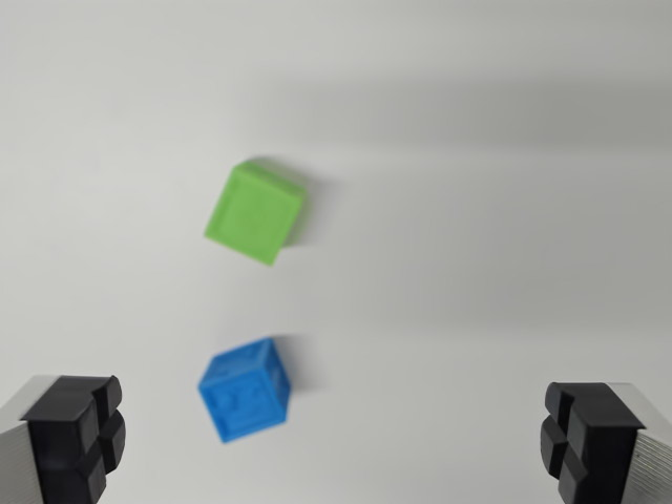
<question>In three-dimensional space, how far apart are pixel (609, 263) and the green cube at pixel (255, 212)? Use a full sentence.</question>
<answer>Measured in 3D, the distance from pixel (609, 263) to the green cube at pixel (255, 212) is 29.2 centimetres.</answer>
<question>depth from camera for the green cube at pixel (255, 212)
Use a full sentence.</question>
<answer>The distance from the camera to the green cube at pixel (255, 212) comes out to 37.5 centimetres.</answer>
<question>If I'm looking through this camera, how far away is the smaller-looking blue cube at pixel (245, 390)? Use a full sentence.</question>
<answer>The smaller-looking blue cube at pixel (245, 390) is at a depth of 40.7 centimetres.</answer>
<question>Give me the range from the camera to pixel (567, 248). Use a full sentence.</question>
<answer>In this image, the depth of pixel (567, 248) is roughly 43.9 centimetres.</answer>
<question>what is distance between pixel (463, 55) and the smaller-looking blue cube at pixel (245, 390)
Use a full sentence.</question>
<answer>distance from pixel (463, 55) to the smaller-looking blue cube at pixel (245, 390) is roughly 30.3 centimetres</answer>
<question>Not the pixel distance, the real one: how far is pixel (567, 248) from pixel (38, 47)? Use a full sentence.</question>
<answer>Measured in 3D, the distance from pixel (567, 248) to pixel (38, 47) is 43.7 centimetres.</answer>
<question>distance pixel (397, 282) and pixel (645, 347)
Use a full sentence.</question>
<answer>The 3D distance between pixel (397, 282) and pixel (645, 347) comes to 22.3 centimetres.</answer>
